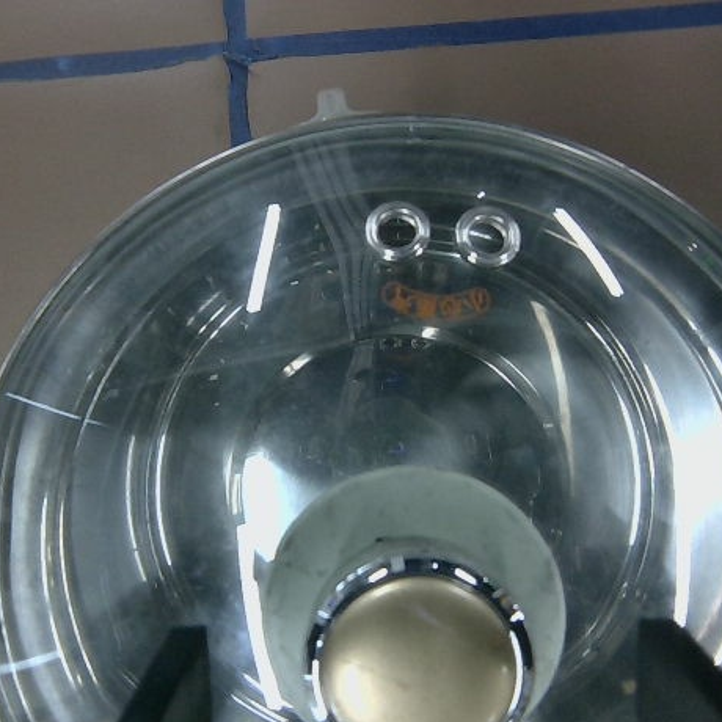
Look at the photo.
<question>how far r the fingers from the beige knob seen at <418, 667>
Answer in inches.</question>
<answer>From the fingertips, the distance to the beige knob seen at <418, 667> comes to 0.9 inches.</answer>
